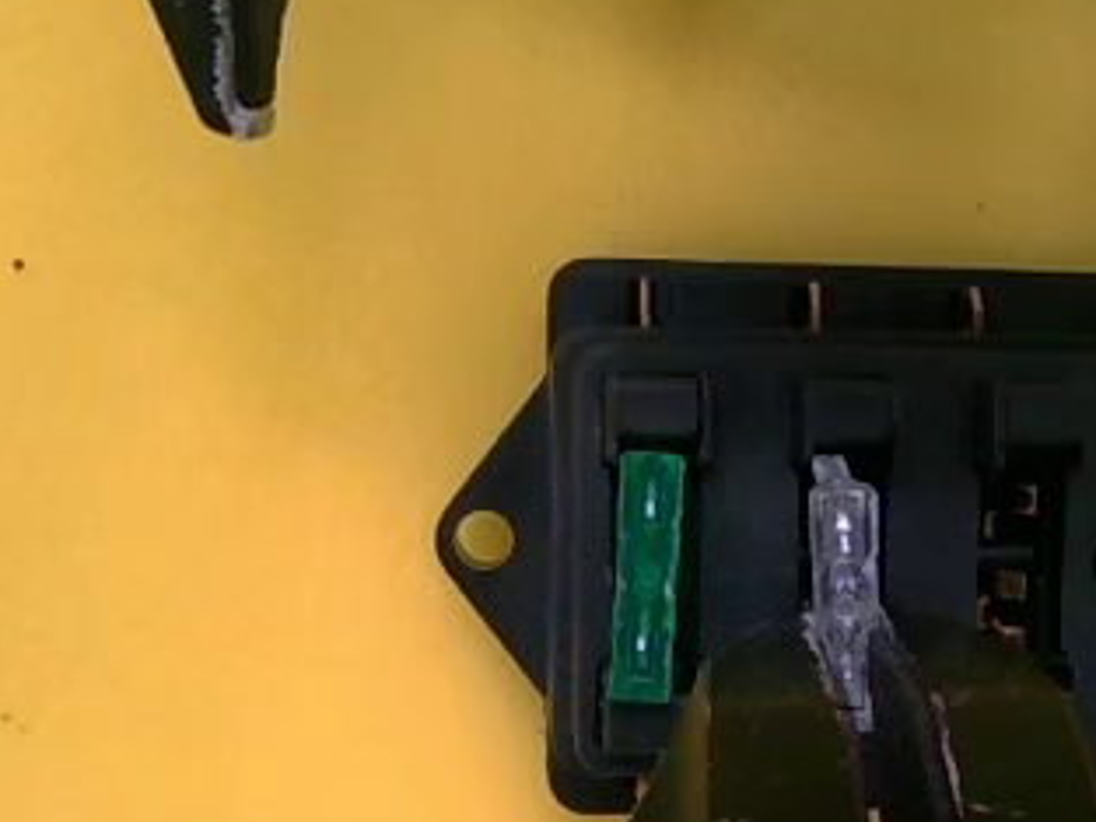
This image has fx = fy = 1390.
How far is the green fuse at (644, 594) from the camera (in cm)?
10.3
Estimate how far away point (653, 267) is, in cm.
12.2
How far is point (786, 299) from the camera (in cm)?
12.4
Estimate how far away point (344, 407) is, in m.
0.127
